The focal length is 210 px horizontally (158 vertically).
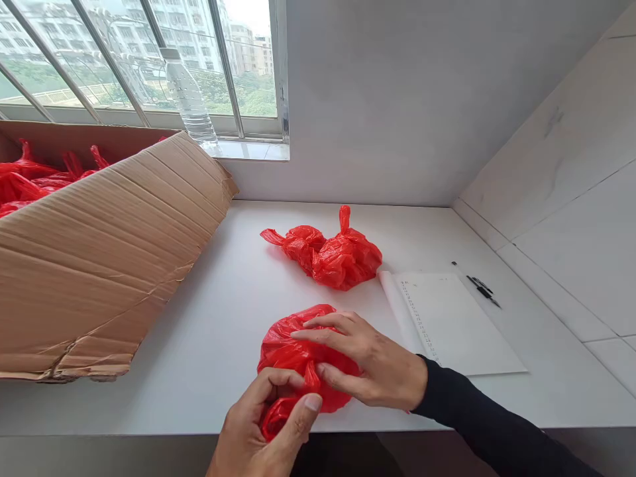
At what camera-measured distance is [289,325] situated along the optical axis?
0.309 m

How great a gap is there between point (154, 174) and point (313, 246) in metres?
0.316

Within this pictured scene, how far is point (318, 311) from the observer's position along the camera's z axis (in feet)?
1.113

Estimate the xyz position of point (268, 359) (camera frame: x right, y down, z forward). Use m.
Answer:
(-0.066, 0.213, 0.278)

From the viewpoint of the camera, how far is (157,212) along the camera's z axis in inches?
12.53

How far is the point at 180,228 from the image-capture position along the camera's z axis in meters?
0.346

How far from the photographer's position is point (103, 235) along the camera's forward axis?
0.251 metres

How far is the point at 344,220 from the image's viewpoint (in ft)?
1.387

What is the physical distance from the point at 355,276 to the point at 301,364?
0.640 ft

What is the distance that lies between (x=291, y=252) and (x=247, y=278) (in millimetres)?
218

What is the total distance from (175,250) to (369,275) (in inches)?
13.61

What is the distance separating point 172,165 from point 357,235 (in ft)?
1.235

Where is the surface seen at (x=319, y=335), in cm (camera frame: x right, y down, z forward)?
(0.2, 14.6, 23.8)

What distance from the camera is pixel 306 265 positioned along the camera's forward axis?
1.275 feet

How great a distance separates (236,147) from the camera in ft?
2.061

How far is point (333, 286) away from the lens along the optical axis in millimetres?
366

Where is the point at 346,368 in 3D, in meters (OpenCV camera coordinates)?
(0.034, 0.210, 0.256)

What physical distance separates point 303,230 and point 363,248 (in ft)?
0.441
